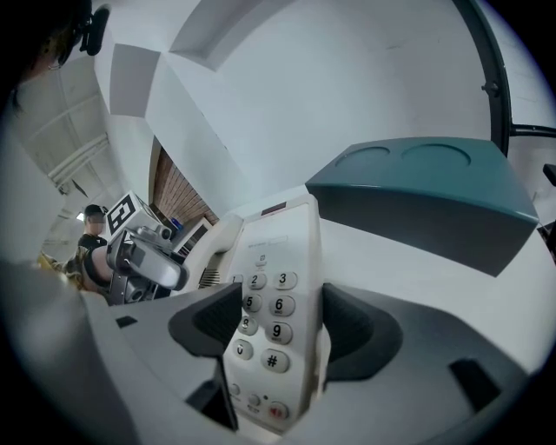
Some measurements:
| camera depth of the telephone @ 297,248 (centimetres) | 9.8 |
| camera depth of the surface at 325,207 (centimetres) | 18.7 |
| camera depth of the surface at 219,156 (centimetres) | 41.5 |
